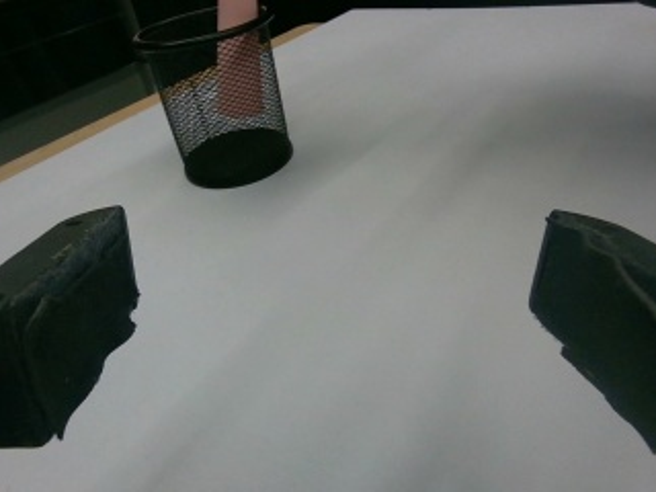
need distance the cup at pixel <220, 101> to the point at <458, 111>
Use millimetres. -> It comes to 190 millimetres.
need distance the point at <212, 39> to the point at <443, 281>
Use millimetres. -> It comes to 182 millimetres.
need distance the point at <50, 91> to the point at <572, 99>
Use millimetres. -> It comes to 1767 millimetres.
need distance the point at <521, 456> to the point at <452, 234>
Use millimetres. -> It comes to 120 millimetres.
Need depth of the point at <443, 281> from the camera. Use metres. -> It's about 0.215 metres away.
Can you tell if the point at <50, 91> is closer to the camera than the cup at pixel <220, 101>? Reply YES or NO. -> NO
